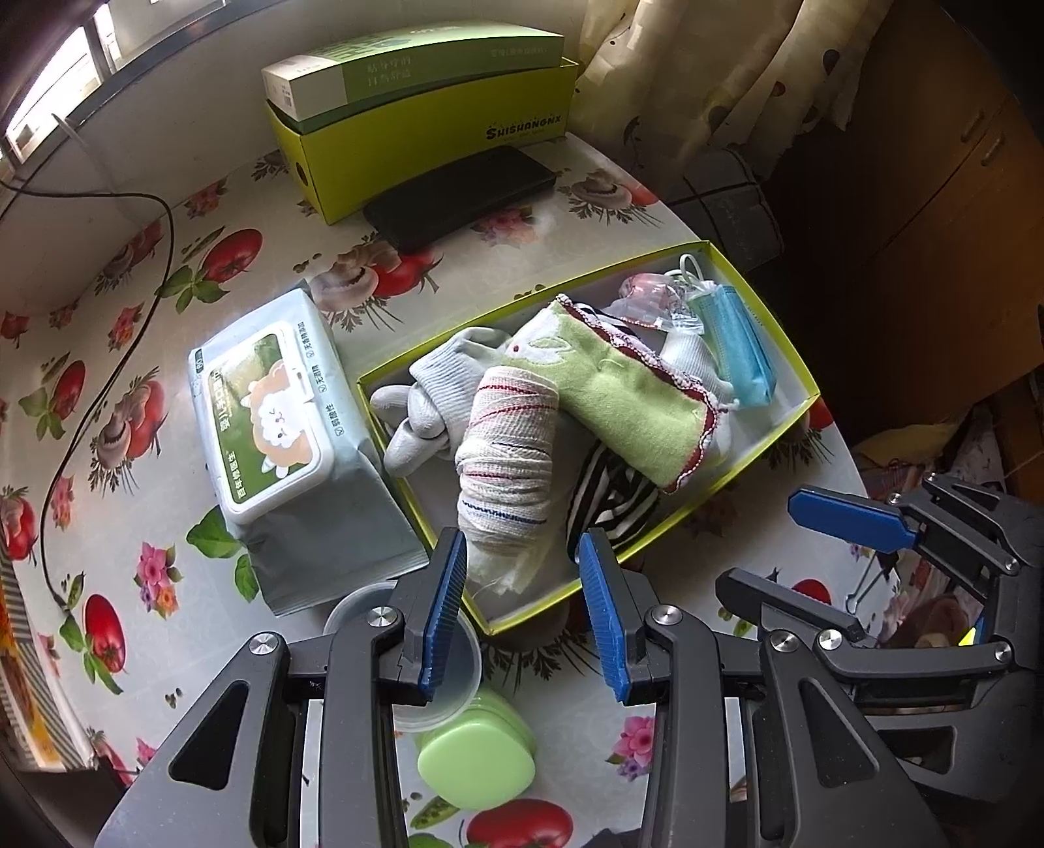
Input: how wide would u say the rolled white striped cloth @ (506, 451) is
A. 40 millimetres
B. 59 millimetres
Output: A.
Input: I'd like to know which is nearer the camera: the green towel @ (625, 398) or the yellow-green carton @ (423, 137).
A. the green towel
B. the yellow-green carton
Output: A.
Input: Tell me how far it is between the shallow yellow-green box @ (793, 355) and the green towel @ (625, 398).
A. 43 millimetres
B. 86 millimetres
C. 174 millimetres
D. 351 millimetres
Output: C.
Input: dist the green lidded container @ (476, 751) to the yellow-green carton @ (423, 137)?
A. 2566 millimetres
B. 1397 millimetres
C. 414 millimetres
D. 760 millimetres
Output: C.
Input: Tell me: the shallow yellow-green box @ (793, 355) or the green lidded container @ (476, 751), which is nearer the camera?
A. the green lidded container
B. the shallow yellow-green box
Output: A.
